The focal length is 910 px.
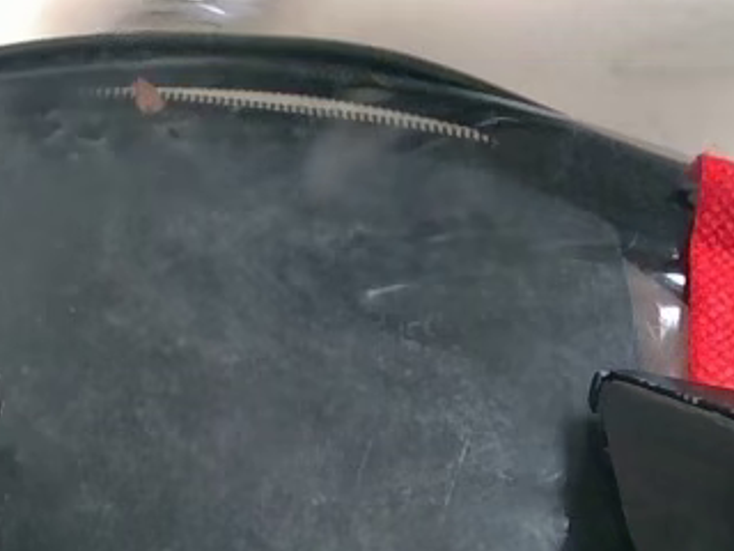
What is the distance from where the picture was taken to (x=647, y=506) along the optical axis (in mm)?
96

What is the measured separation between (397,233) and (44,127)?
0.058 metres

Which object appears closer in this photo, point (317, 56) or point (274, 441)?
point (274, 441)

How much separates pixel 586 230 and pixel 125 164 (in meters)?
0.067

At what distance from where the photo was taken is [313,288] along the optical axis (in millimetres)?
121

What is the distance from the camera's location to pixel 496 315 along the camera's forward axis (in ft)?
0.394

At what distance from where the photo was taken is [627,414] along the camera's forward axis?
0.102 metres

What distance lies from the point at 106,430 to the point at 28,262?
31 mm

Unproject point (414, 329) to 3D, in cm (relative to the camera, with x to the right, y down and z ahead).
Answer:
(0.6, 0.7, 11.8)

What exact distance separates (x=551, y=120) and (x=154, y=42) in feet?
0.211

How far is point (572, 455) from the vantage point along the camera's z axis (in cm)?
10.7

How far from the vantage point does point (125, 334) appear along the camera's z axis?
11.4 centimetres

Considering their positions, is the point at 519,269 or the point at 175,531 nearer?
the point at 175,531

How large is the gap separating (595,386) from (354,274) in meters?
0.034

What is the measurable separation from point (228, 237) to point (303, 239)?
0.035ft

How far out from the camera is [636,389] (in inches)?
3.99

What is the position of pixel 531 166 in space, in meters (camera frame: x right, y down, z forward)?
(0.023, -0.015, 0.136)

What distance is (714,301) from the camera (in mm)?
119

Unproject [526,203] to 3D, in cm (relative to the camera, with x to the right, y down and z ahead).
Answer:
(2.2, -1.0, 13.3)

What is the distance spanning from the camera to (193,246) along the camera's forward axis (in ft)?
0.409
